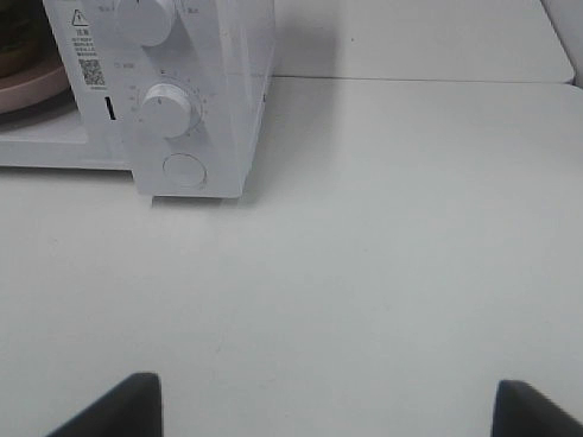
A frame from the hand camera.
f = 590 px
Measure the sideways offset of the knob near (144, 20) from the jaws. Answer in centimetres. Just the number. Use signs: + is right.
-11.8
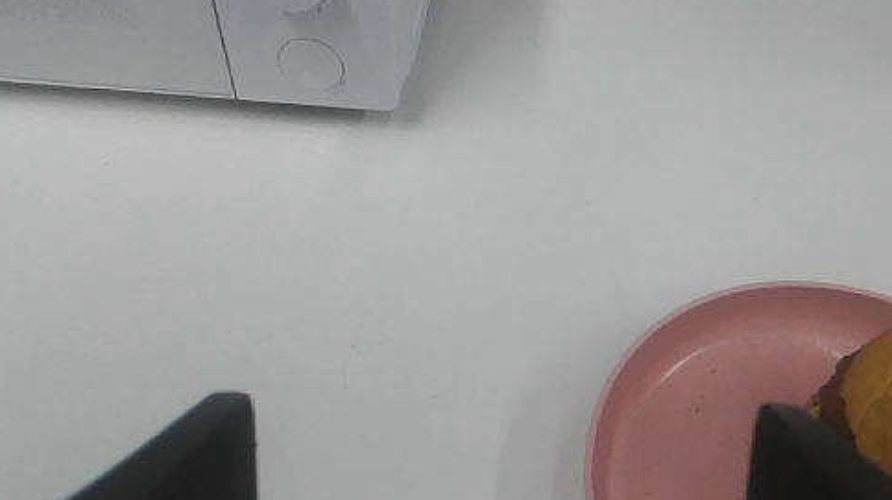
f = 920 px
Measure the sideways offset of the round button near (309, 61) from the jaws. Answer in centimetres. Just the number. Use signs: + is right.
-10.2
